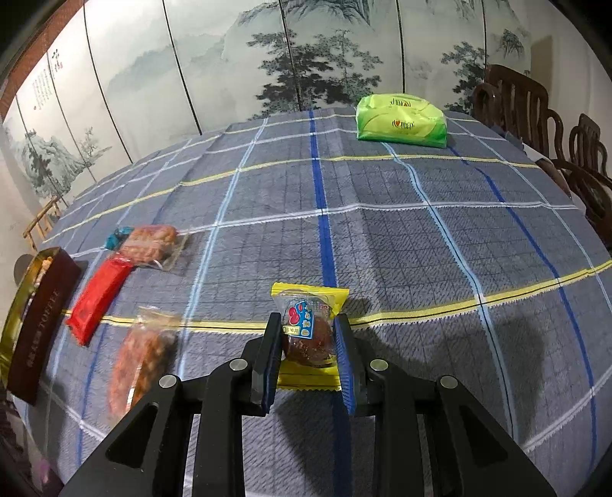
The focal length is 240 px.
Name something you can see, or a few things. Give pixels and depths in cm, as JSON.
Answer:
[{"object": "green pack", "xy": [402, 121], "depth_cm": 27.1}]

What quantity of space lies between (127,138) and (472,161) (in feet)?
4.88

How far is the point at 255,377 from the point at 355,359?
3.7 cm

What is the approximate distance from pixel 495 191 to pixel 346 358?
26.8cm

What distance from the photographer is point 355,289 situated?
155 mm

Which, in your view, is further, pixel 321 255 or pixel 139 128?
pixel 139 128

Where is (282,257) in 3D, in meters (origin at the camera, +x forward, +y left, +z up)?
(0.183, 0.019, 0.001)

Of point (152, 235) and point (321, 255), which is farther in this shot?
point (152, 235)

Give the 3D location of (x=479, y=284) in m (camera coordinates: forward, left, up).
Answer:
(0.138, -0.126, -0.019)

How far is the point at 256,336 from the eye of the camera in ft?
0.47

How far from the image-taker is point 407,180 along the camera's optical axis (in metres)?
0.23

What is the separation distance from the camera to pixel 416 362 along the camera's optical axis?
11.5 cm

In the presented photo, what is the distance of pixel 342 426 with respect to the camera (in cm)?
10.0

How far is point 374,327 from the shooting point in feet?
0.44

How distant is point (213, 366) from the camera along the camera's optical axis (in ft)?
0.43

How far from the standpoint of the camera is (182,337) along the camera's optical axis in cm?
14.7

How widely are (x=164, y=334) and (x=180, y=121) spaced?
117.0 cm

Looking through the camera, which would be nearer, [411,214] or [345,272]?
[345,272]
